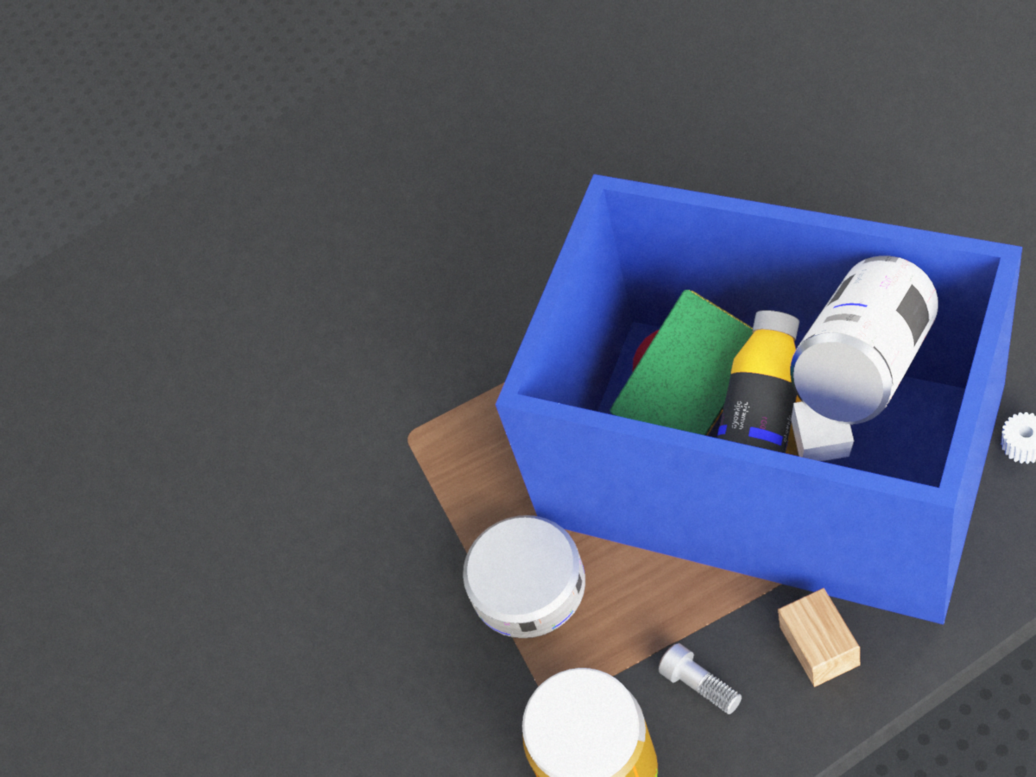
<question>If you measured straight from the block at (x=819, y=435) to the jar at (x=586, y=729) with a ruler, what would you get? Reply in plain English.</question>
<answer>Just about 24.3 cm.</answer>
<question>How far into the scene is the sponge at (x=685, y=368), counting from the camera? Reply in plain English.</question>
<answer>Its depth is about 112.4 cm.</answer>
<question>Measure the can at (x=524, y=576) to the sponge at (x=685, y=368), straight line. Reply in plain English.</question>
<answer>Around 18.7 cm.</answer>
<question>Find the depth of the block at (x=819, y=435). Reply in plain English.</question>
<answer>The block at (x=819, y=435) sits about 103.8 cm away.</answer>
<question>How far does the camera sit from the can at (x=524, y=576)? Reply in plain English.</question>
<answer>Roughly 112.9 cm from the viewpoint.</answer>
